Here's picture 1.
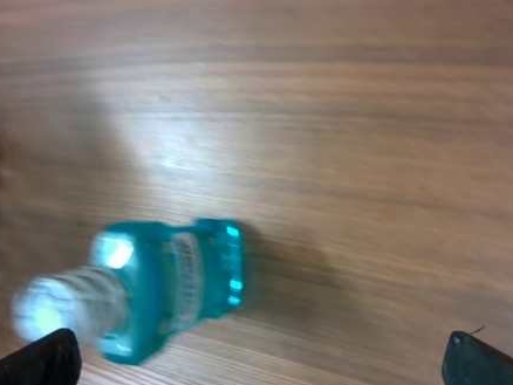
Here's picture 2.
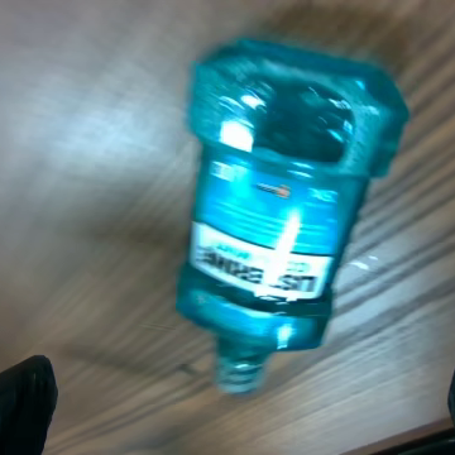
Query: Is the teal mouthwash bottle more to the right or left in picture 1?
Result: left
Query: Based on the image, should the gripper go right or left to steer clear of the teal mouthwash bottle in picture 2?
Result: left
